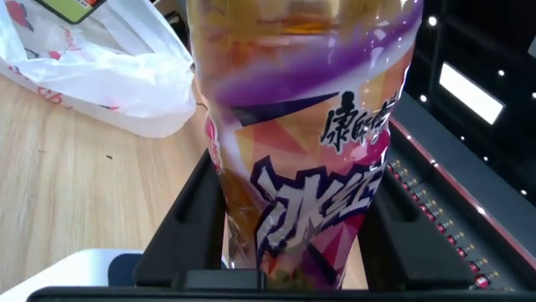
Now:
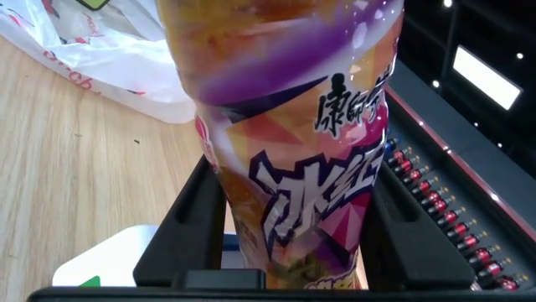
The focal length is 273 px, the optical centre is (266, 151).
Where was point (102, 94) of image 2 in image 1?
[74, 108]
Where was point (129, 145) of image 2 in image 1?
[100, 161]
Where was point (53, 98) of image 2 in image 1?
[17, 113]
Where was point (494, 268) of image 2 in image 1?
[482, 282]
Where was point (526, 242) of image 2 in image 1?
[512, 255]
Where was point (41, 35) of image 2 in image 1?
[5, 50]
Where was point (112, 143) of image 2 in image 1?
[81, 159]
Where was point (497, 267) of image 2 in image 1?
[485, 280]
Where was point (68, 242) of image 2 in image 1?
[16, 266]
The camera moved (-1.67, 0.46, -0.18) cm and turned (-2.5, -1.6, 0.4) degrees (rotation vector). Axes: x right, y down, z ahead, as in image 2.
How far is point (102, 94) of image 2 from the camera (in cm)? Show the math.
Same point in image 1: (74, 108)
Lens distortion: small
Without the rotation = (74, 108) rotated by (2.5, 1.6, -0.4) degrees = (83, 98)
Disparity in x = 83 − 102 = -19 px
Pixels from centre = 83 − 266 = -183 px
Depth = (focal length × move right − pixels from centre × move ahead) / disparity = (273 × (-1.67) − (-183) × (-0.18)) / (-19) = (-455.91 − 32.94) / (-19) = -488.85 / (-19) = 25.7 cm
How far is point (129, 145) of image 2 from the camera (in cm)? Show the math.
Same point in image 1: (100, 161)
Lens distortion: small
Without the rotation = (100, 161) rotated by (2.5, 1.6, -0.4) degrees = (110, 150)
Disparity in x = 110 − 129 = -19 px
Pixels from centre = 110 − 266 = -156 px
Depth = (focal length × move right − pixels from centre × move ahead) / disparity = (273 × (-1.67) − (-156) × (-0.18)) / (-19) = (-455.91 − 28.08) / (-19) = -483.99 / (-19) = 25.5 cm
